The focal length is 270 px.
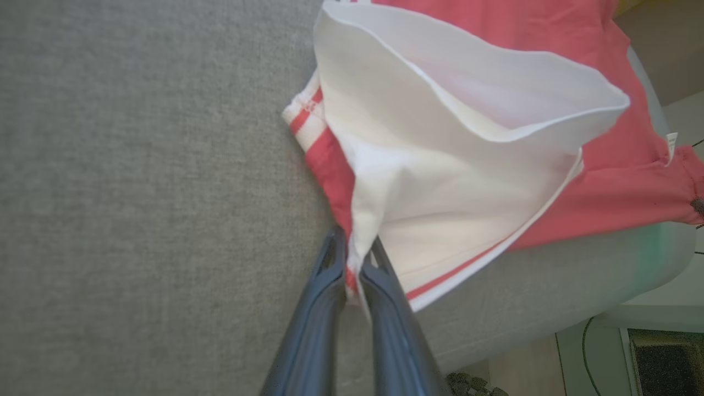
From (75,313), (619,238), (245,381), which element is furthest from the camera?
(619,238)

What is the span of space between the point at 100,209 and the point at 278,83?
7.1 centimetres

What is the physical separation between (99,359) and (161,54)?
97 millimetres

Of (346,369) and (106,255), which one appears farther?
(346,369)

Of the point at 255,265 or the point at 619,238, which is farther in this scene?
the point at 619,238

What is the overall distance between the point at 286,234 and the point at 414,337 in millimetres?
58

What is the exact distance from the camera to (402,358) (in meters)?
0.057

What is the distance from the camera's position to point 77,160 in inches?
2.91

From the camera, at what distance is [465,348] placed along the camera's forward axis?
0.484 feet

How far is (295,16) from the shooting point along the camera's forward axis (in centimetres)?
10.9

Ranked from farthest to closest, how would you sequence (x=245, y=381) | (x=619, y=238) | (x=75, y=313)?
(x=619, y=238) > (x=245, y=381) > (x=75, y=313)

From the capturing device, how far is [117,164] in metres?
0.078

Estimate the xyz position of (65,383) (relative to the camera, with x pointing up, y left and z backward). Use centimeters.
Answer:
(-5.0, 8.2, -7.0)

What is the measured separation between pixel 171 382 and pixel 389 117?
121 mm

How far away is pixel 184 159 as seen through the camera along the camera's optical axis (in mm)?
86

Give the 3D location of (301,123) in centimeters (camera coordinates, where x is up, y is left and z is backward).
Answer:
(3.3, 1.9, -10.2)

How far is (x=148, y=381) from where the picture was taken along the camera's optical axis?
8.0 centimetres

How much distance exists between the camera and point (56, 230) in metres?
0.071

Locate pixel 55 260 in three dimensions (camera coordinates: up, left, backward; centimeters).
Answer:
(-1.4, 8.3, -7.0)

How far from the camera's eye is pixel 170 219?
3.28 inches

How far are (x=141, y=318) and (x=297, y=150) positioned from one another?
74 mm

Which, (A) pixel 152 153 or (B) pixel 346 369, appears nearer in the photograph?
(A) pixel 152 153

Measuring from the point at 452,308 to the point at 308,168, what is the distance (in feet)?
0.335
